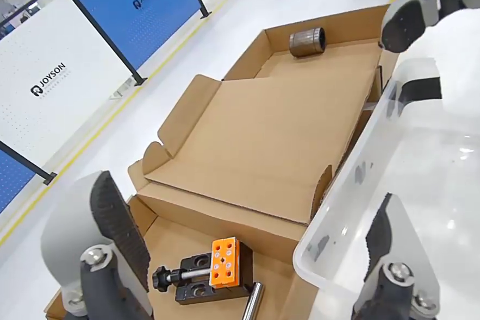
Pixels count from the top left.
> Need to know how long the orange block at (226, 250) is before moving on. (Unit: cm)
5.6cm.
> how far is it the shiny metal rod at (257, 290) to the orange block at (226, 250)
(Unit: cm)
5.9cm.
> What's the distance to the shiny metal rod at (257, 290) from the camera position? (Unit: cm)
30.6cm.
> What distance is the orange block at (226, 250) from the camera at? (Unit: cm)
31.4cm.
